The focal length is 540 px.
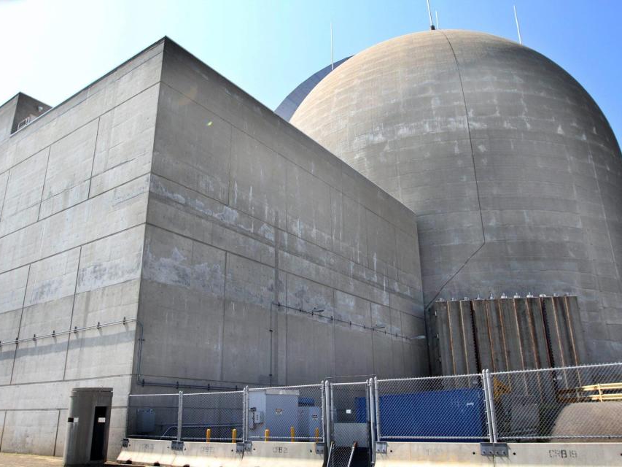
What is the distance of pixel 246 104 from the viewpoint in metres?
21.8

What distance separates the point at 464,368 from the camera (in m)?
27.7

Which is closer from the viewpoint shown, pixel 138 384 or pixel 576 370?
pixel 138 384

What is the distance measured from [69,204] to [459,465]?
50.4 feet

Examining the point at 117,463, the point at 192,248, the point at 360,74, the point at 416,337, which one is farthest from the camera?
the point at 360,74

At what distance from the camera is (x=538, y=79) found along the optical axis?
36740 mm

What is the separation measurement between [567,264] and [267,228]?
20.0 metres

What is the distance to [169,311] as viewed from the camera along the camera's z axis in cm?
1613

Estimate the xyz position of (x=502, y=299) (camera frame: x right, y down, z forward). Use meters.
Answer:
(9.99, 3.44, 28.37)

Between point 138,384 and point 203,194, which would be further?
point 203,194

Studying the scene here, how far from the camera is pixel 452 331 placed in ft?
93.2

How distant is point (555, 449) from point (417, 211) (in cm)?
2509

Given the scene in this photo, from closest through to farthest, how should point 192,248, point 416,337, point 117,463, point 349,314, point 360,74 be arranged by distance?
1. point 117,463
2. point 192,248
3. point 349,314
4. point 416,337
5. point 360,74

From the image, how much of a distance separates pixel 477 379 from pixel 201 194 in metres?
16.0

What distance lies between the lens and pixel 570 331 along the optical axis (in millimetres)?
27458

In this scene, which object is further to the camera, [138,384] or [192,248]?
[192,248]

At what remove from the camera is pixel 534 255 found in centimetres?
3180

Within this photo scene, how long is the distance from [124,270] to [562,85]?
110ft

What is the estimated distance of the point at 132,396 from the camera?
1456 cm

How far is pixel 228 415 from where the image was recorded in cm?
1700

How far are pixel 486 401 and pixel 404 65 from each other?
3130 centimetres

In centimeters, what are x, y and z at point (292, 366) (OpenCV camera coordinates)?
(-71, 497, 2029)

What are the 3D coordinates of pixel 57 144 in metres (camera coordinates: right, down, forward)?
(-9.77, -3.42, 20.91)
